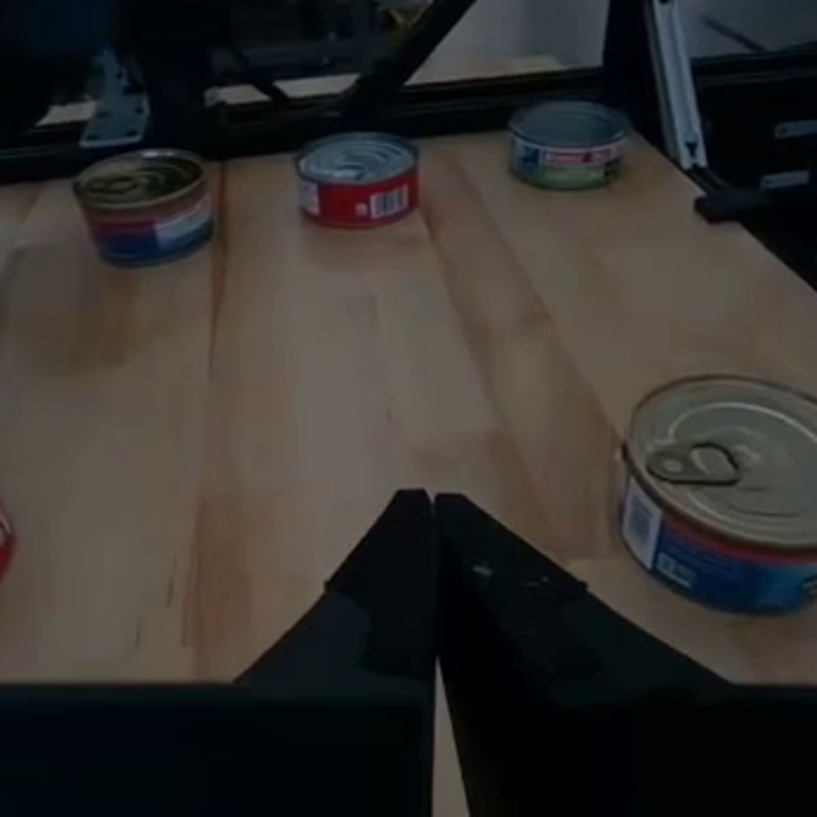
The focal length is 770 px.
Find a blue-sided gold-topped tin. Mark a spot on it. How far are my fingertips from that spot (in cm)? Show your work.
Where the fingertips would meet: at (442, 534), depth ≈ 11.0 cm
Blue-sided gold-topped tin: at (752, 488), depth ≈ 25.8 cm
Ahead = object depth - fingertip depth = 25.8 - 11.0 = 14.8 cm
Right of the fingertips ≈ 11.9 cm
Down from the fingertips ≈ 1.1 cm
Total distance = sqrt(ahead^2 + right^2 + down^2) = sqrt(14.8^2 + 11.9^2 + 1.1^2) = 19.0 cm
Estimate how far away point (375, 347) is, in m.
0.402
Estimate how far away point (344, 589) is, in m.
0.074
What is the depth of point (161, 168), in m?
0.500
